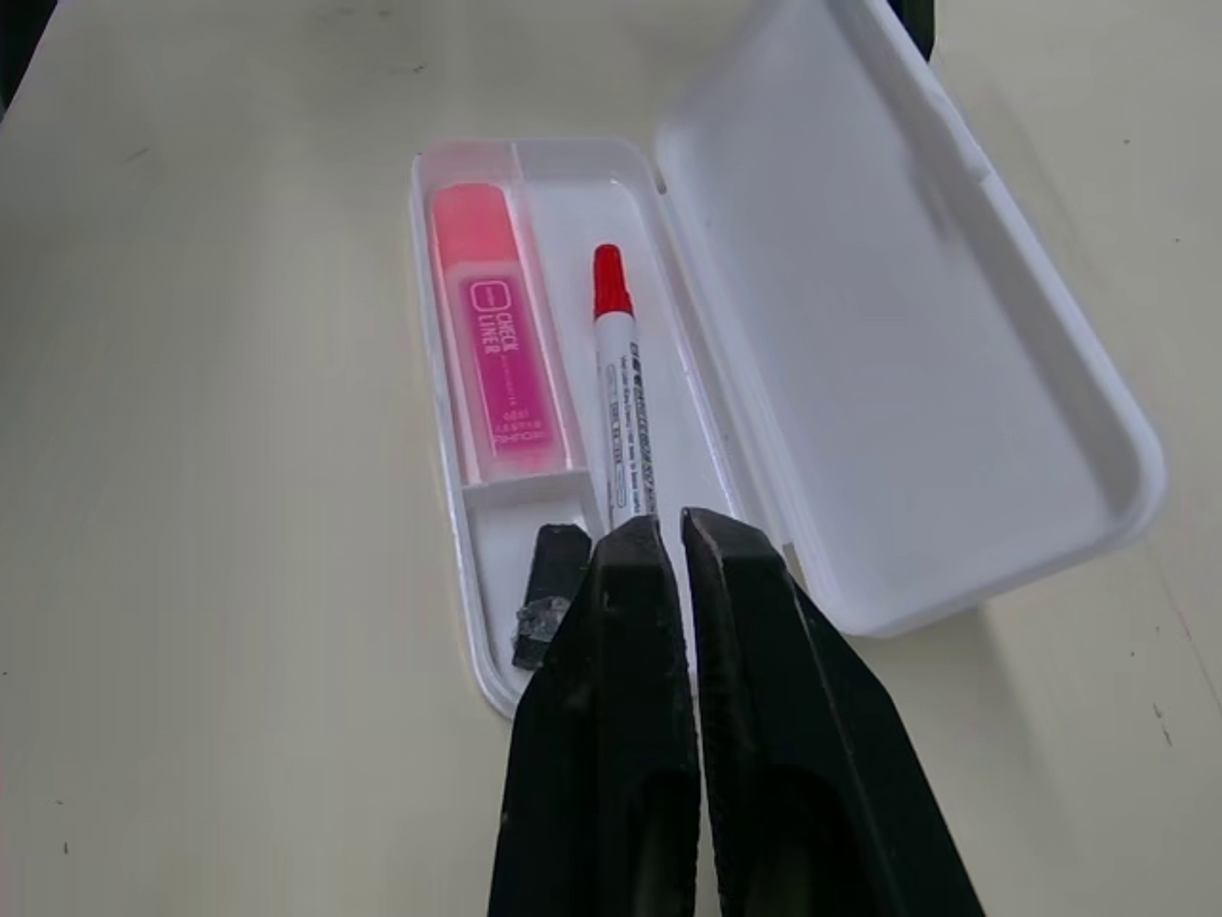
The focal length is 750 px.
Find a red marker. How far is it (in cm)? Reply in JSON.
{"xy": [621, 386], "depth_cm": 23.5}
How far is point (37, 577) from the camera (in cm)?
18.8
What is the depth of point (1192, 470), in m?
0.262
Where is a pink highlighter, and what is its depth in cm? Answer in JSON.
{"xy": [503, 381], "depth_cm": 22.4}
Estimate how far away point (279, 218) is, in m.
0.249
